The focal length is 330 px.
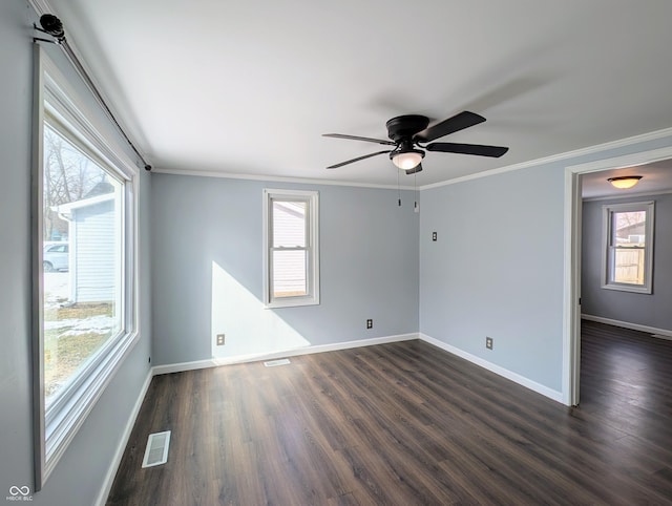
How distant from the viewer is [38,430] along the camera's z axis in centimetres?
112

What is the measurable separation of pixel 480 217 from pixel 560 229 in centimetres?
100

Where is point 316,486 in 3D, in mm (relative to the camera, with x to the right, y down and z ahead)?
(-120, 1448, 2062)

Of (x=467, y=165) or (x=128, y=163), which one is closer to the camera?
(x=128, y=163)

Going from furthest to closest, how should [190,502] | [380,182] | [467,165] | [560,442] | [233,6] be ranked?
[380,182]
[467,165]
[560,442]
[190,502]
[233,6]

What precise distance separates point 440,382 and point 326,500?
2.01 metres

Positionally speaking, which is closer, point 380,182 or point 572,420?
point 572,420

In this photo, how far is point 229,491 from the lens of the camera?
2016 millimetres

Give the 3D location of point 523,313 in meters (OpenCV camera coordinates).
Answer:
(2.01, 0.65, 3.57)

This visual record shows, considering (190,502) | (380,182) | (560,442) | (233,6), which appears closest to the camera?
(233,6)

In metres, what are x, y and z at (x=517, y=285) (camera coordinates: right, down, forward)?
(1.98, 0.35, 3.64)

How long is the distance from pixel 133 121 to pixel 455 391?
3654 millimetres

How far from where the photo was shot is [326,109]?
83.9 inches

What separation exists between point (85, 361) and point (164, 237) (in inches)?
85.2

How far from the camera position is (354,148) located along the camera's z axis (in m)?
2.94

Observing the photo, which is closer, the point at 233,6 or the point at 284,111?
the point at 233,6

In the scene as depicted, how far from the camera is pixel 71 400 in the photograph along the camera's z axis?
1.58 m

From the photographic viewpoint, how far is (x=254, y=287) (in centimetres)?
420

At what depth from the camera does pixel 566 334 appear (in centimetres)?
312

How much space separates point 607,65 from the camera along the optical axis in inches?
62.6

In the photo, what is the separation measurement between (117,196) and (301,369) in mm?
2617

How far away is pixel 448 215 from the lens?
180 inches

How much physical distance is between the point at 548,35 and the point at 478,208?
2.90 meters
